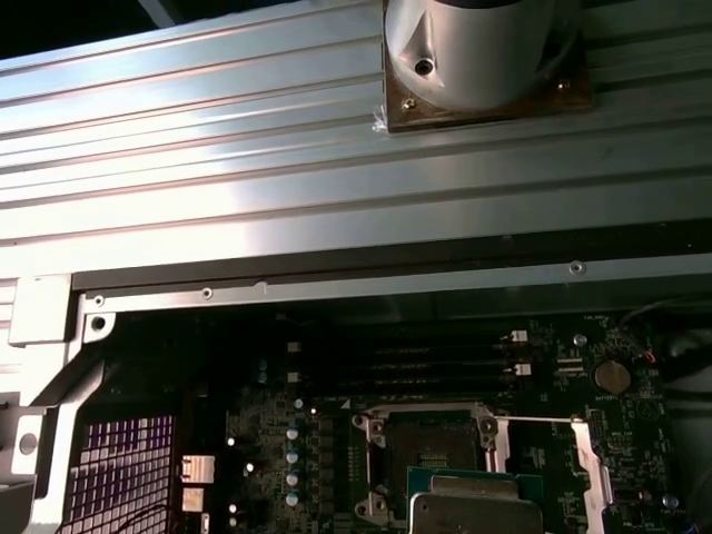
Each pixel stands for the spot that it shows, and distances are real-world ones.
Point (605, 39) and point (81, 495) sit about 42 centimeters from each other.
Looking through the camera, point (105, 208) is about 37 centimeters away.
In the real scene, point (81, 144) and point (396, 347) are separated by 33 centimeters, point to point.
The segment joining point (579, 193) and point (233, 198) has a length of 25 centimeters.
